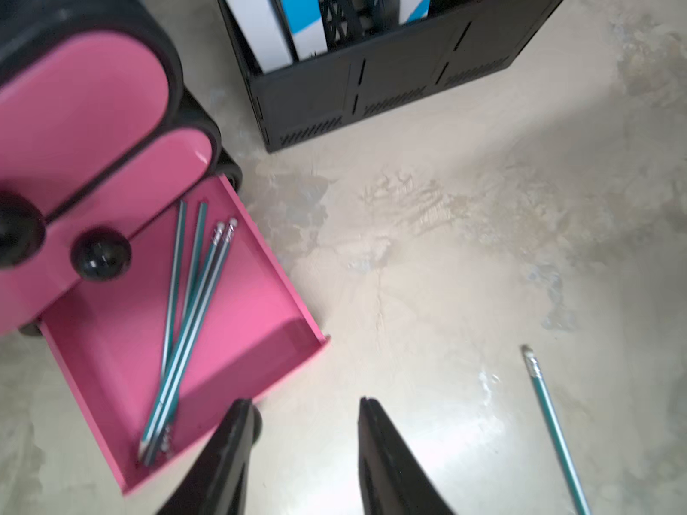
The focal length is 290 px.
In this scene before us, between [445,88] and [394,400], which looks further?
[445,88]

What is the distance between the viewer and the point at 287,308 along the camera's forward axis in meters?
0.241

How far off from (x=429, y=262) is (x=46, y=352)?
342 mm

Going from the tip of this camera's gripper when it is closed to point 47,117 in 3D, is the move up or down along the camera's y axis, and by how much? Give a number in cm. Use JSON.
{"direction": "up", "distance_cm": 9.6}

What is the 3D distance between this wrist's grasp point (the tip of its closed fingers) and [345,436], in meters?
0.164

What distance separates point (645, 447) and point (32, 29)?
1.389 feet

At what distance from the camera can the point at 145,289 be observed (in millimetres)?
223

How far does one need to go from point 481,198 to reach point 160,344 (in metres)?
0.301

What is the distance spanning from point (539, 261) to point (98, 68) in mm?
317

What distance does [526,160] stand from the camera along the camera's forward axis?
0.930 ft

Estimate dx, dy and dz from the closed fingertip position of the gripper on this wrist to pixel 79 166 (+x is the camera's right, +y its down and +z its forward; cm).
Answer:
(-10.3, -8.6, 1.6)

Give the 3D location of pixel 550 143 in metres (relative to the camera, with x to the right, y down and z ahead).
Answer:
(0.188, -0.099, 0.288)

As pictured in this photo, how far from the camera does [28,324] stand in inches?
7.05

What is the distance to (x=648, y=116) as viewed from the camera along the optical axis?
30.2 cm

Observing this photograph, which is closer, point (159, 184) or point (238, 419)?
point (238, 419)

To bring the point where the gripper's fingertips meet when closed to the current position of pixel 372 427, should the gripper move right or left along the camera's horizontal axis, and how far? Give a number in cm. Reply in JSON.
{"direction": "right", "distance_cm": 1.9}

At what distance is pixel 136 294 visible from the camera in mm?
221

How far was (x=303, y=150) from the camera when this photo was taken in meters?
0.264

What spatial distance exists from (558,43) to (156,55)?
1.207 feet

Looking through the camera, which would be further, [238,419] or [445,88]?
[445,88]

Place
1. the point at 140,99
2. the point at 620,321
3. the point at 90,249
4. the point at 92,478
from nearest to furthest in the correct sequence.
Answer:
the point at 140,99 < the point at 90,249 < the point at 92,478 < the point at 620,321

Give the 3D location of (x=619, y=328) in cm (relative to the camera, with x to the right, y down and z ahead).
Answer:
(22.5, 5.5, 26.8)

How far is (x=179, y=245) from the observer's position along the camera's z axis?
231 millimetres

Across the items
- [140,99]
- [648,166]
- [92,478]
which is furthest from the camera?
[648,166]

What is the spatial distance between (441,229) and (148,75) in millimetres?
233

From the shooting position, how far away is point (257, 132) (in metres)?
0.264

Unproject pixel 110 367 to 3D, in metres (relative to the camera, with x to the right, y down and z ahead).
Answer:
(-0.186, 0.082, 0.210)
